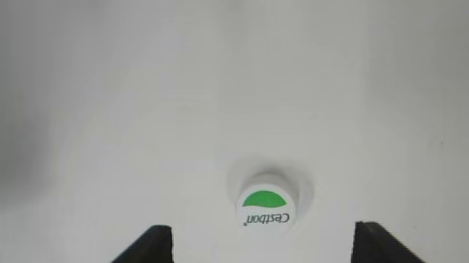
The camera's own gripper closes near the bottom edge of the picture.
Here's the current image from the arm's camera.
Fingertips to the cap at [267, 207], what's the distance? My estimate: 6.2 cm.
